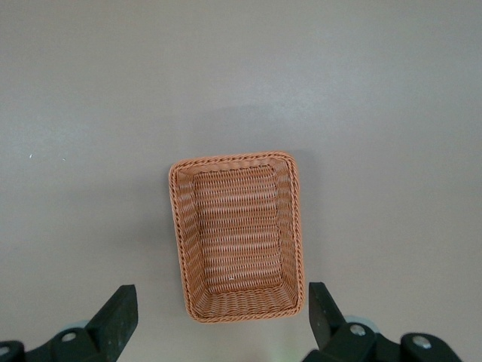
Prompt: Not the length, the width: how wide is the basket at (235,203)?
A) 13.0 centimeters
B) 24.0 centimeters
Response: B)

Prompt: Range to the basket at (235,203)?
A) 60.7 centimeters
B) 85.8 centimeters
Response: A)

